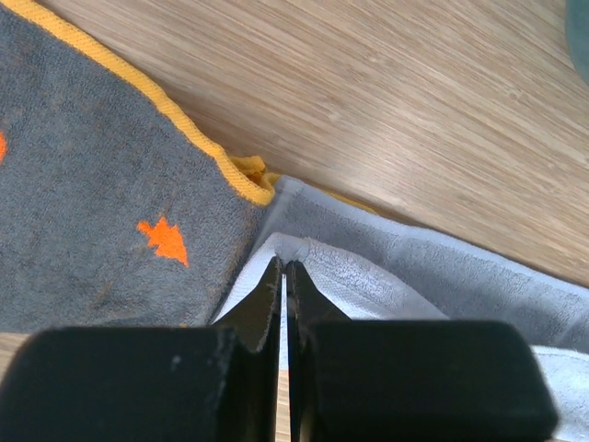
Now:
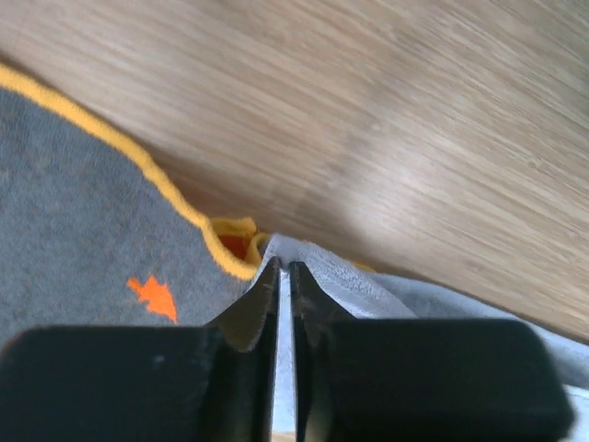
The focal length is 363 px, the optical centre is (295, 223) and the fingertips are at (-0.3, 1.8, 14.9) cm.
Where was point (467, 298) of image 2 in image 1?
[459, 241]
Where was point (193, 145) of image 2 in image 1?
[202, 79]
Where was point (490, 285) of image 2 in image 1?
[479, 219]
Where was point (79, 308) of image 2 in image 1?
[88, 256]
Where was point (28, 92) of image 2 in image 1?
[47, 24]
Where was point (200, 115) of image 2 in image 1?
[209, 48]
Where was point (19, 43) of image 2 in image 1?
out of view
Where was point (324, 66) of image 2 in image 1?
[325, 0]
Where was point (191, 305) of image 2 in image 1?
[204, 239]
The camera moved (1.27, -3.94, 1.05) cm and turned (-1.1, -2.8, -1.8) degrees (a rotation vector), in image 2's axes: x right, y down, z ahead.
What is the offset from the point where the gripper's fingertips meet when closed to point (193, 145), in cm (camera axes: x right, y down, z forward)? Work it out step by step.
Same point in image 1: (202, 79)
Lens distortion: small
With the camera's turn undone = (202, 79) rotated by (1.1, 2.8, 1.8) degrees = (225, 70)
Shift in y = 70 - 145 = -75 px
Pixels from centre = 70 - 223 = -153 px
Depth = (focal length * move down - pixels from centre * move ahead) / shift = (363 * (-3.94) - (-153) * 1.05) / (-75) = (-1430.22 - (-160.65)) / (-75) = -1269.57 / (-75) = 16.9 cm
Right of the camera = (x - centre x) * depth / focal length = (193 - 295) * 16.9 / 363 = -4.7 cm
Down from the camera = (y - centre y) * depth / focal length = (145 - 223) * 16.9 / 363 = -3.6 cm
Offset = (right, down, depth) - fingertips = (-4.7, -3.6, 16.9) - (-0.3, 1.8, 14.9) = (-4.4, -5.4, 2.0) cm
Between the fingers? no
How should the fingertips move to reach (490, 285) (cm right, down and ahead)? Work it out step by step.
Same point in image 1: (479, 219)
Lens distortion: small
With the camera's turn undone = (479, 219) rotated by (1.1, 2.8, 1.8) degrees = (502, 218)
Shift in y = 218 - 285 = -67 px
Pixels from centre = 218 - 223 = -5 px
Depth = (focal length * move down - pixels from centre * move ahead) / shift = (363 * (-3.94) - (-5) * 1.05) / (-67) = (-1430.22 - (-5.25)) / (-67) = -1424.97 / (-67) = 21.3 cm
Right of the camera = (x - centre x) * depth / focal length = (490 - 295) * 21.3 / 363 = 11.4 cm
Down from the camera = (y - centre y) * depth / focal length = (285 - 223) * 21.3 / 363 = 3.6 cm
Offset = (right, down, depth) - fingertips = (11.4, 3.6, 21.3) - (-0.3, 1.8, 14.9) = (11.7, 1.8, 6.4) cm
Between the fingers? no
